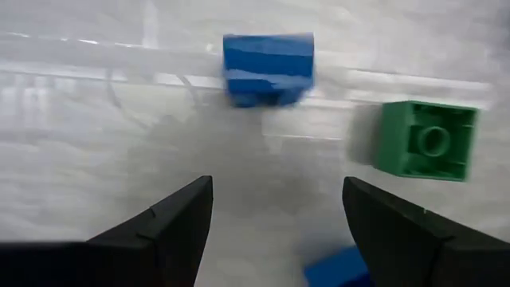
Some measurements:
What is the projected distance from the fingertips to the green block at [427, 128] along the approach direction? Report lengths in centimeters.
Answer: 1.4
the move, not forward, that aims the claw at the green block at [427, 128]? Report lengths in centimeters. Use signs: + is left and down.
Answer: [-6.6, -2.1]
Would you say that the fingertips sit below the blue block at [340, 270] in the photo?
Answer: nope
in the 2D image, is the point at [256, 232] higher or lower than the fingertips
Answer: lower
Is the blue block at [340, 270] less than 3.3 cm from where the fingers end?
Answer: nope
